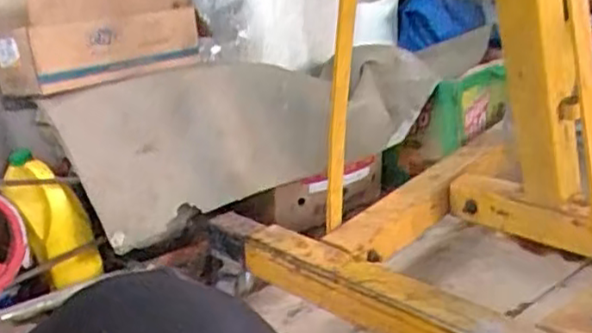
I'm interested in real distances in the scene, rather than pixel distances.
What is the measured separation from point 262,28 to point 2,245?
0.92m

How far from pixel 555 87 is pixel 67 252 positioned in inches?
33.97

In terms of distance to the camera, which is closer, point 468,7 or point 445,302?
point 445,302

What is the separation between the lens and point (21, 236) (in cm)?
112.6

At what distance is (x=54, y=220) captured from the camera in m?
1.19

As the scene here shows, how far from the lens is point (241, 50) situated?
1.66 meters

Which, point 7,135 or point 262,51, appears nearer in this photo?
point 7,135

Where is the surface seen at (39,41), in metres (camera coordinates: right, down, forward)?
(-0.428, -0.208, 1.151)

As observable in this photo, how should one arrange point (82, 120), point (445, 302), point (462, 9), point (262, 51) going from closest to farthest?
point (445, 302) → point (82, 120) → point (262, 51) → point (462, 9)

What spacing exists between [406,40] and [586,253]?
1.56m

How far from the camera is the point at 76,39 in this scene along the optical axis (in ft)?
3.88

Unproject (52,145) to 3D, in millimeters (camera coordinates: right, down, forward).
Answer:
(-464, -40, 1319)

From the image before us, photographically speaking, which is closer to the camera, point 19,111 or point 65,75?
point 65,75

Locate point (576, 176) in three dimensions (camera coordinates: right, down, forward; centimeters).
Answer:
(47.0, 1.7, 114.4)

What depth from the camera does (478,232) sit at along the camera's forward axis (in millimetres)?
1375

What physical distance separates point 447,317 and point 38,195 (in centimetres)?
70.6

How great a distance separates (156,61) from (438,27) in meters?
1.11

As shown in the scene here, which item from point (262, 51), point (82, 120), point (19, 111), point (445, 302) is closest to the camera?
point (445, 302)

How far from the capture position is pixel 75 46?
3.859 ft

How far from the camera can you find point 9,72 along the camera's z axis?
1219mm

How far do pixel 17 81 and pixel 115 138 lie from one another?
0.21 metres

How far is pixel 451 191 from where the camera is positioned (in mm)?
1339

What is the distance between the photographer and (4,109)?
1.29 meters
